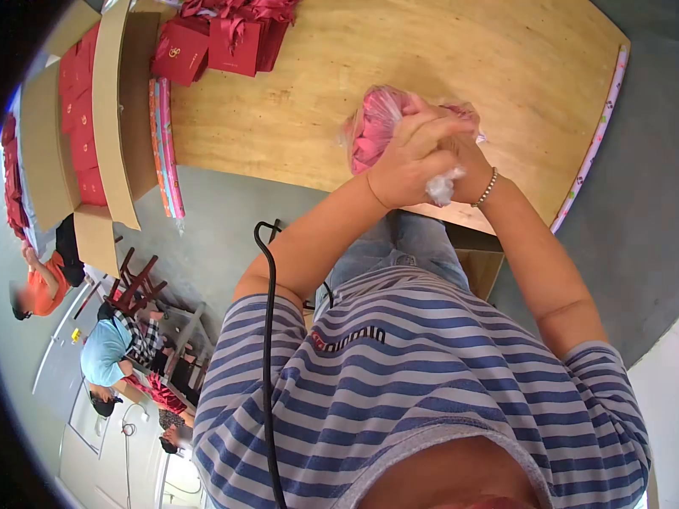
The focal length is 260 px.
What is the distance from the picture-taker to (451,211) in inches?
26.67

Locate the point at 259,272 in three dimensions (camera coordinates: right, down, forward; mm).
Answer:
(-101, 21, 317)

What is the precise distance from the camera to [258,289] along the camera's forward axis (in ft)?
1.041

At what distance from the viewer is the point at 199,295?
1872 mm

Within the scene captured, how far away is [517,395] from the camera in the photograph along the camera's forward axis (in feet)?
0.452

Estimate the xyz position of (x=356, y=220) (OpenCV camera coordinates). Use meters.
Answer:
(0.020, -0.040, 0.306)

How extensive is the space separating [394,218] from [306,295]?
473 mm

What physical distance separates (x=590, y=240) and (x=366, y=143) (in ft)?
2.459

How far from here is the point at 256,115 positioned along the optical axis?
57.9 centimetres

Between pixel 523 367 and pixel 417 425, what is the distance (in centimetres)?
10.8

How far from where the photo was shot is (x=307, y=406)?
15.3 centimetres

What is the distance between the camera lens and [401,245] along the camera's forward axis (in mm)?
694

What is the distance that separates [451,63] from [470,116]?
28.1 cm

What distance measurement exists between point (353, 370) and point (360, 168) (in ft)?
0.927

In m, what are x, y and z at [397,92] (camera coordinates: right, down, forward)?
(0.067, -0.213, 0.290)

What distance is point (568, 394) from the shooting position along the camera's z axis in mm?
123

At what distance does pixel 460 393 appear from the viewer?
14.6cm
